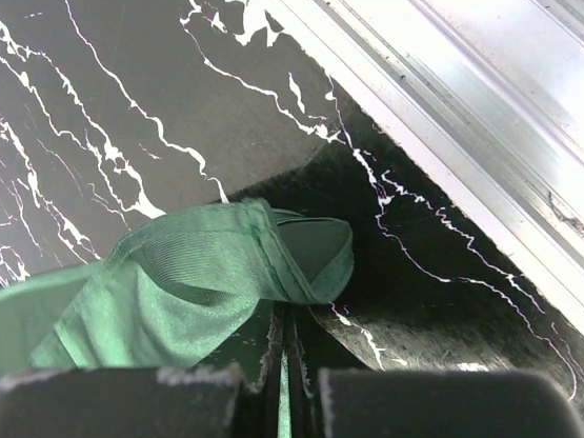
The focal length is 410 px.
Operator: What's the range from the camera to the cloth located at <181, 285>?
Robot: It's about 175 millimetres away.
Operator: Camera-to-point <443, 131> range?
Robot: Depth: 109 millimetres.
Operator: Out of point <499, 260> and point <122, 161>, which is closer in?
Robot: That would be point <499, 260>.
